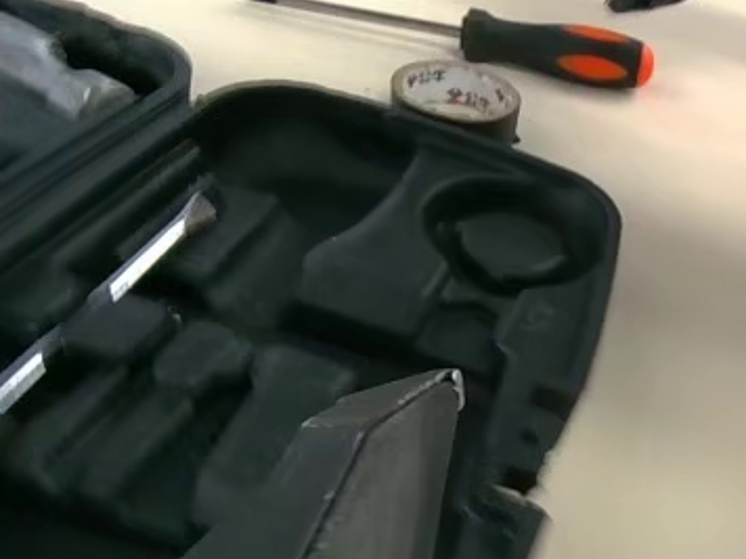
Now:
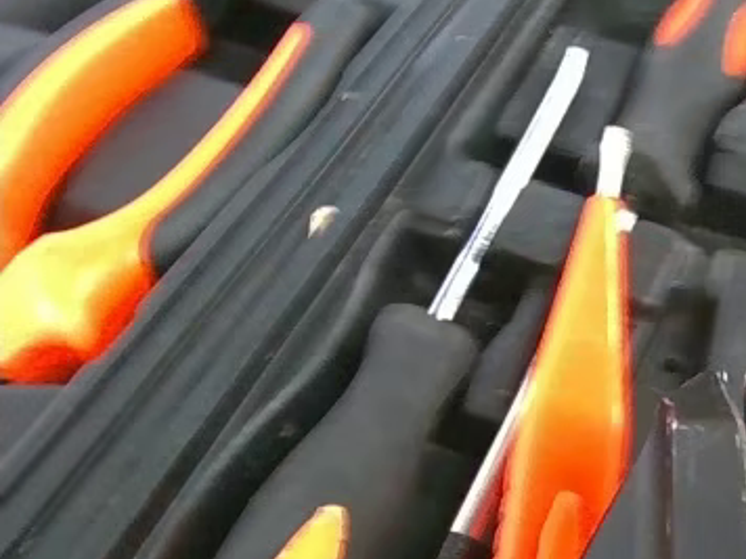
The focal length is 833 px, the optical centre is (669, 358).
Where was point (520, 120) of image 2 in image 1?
[135, 246]
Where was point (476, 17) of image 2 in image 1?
[107, 164]
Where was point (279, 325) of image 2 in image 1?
out of view
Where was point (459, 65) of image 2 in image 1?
[74, 200]
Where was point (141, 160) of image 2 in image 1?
out of view
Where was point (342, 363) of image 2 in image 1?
out of view
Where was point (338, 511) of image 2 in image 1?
out of view
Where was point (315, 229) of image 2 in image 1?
out of view
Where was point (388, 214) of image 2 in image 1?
out of view
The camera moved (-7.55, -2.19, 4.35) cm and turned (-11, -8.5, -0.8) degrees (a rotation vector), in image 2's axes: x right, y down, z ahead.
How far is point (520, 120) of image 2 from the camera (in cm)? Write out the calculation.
Match in image 1: (135, 246)
Lens distortion: small
Corrected for the turn = (135, 246) rotated by (11, 8.5, 0.8) degrees = (279, 86)
Shift in x = 279 - 520 = -241 px
Pixels from centre = 279 - 669 = -390 px
Depth = (focal length × move right - pixels from centre × move ahead) / shift = (833 × (-7.55) - (-390) × 4.35) / (-241) = (-6289.15 - (-1696.5)) / (-241) = -4592.65 / (-241) = 19.1 cm
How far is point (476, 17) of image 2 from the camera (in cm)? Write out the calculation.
Match in image 1: (107, 164)
Lens distortion: too large to triangulate
Depth ≈ 18.7 cm
